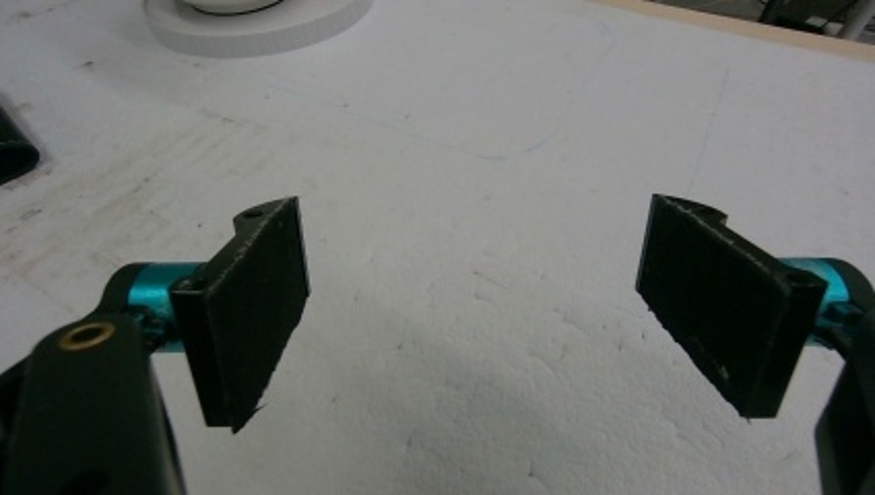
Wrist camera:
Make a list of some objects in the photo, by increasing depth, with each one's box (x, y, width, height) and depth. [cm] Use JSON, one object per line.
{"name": "black object", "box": [0, 198, 310, 297], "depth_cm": 6.0}
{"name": "black object", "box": [638, 196, 187, 221], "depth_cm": 8.9}
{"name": "white round base", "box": [144, 0, 230, 58], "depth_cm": 29.3}

